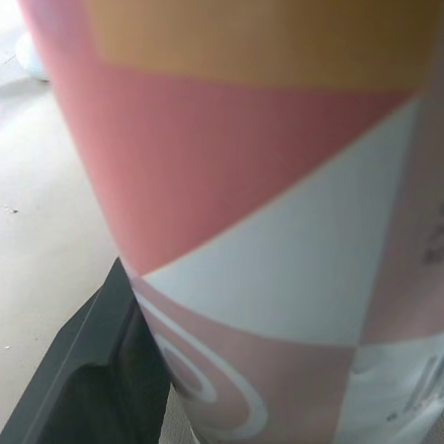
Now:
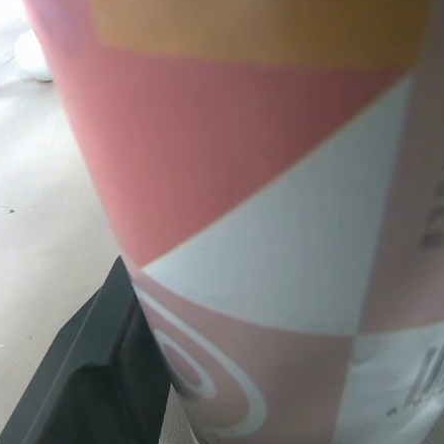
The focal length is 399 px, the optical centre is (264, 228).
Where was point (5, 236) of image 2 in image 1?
[9, 236]
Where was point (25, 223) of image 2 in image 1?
[29, 223]
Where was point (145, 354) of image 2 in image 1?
on the gripper
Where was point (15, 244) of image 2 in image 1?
[19, 244]
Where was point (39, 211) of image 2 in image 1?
[43, 212]
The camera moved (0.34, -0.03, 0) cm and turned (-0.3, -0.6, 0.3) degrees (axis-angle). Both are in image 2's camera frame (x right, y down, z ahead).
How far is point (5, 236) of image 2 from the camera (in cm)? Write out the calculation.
Same point in image 1: (9, 236)
Lens distortion: small
Corrected for the turn = (9, 236) rotated by (0.3, 0.6, -0.3) degrees = (15, 235)
Disparity in x = 15 - 5 = 10 px
Pixels from centre = 15 - 264 = -249 px
Depth = (focal length * move right - pixels from centre * move ahead) / disparity = (399 * 0.34 - (-249) * 0) / 10 = (135.66 - 0) / 10 = 135.66 / 10 = 13.6 cm
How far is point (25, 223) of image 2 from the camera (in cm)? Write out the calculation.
Same point in image 1: (29, 223)
Lens distortion: small
Corrected for the turn = (29, 223) rotated by (0.3, 0.6, -0.3) degrees = (35, 222)
Disparity in x = 35 - 25 = 10 px
Pixels from centre = 35 - 264 = -229 px
Depth = (focal length * move right - pixels from centre * move ahead) / disparity = (399 * 0.34 - (-229) * 0) / 10 = (135.66 - 0) / 10 = 135.66 / 10 = 13.6 cm
